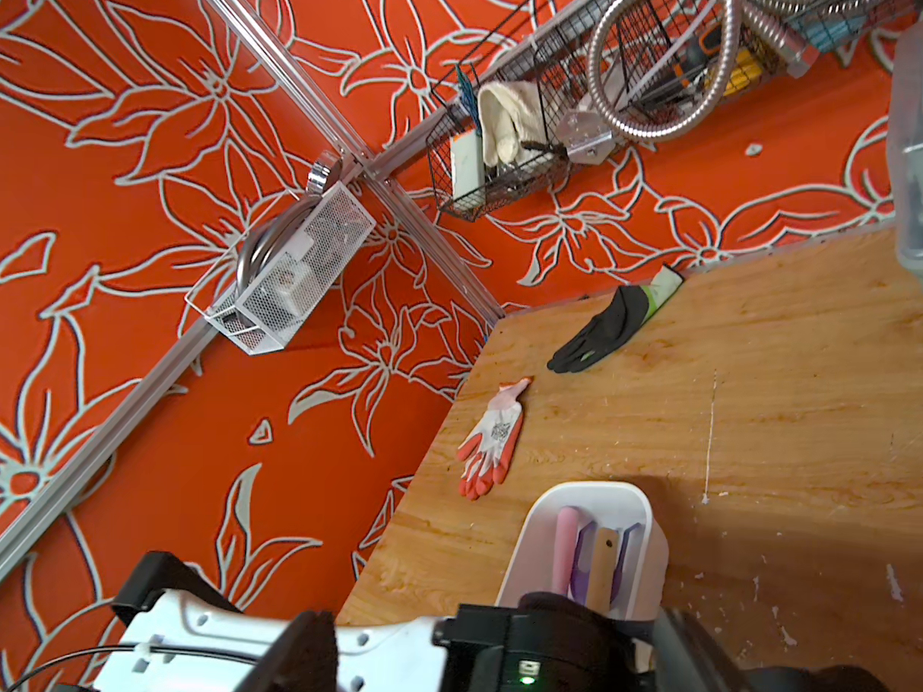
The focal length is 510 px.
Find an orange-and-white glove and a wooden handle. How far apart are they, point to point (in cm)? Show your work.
Orange-and-white glove: at (486, 449), depth ≈ 83.4 cm
Wooden handle: at (608, 541), depth ≈ 56.6 cm
Gap across the image ≈ 15.2 cm
Depth gap = 83.4 − 56.6 = 26.8 cm
Total distance = √(gap across the image² + depth gap²) = √(15.2² + 26.8²) = 30.8 cm
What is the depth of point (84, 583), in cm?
64.7
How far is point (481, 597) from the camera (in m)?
0.654
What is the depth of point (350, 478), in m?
0.912
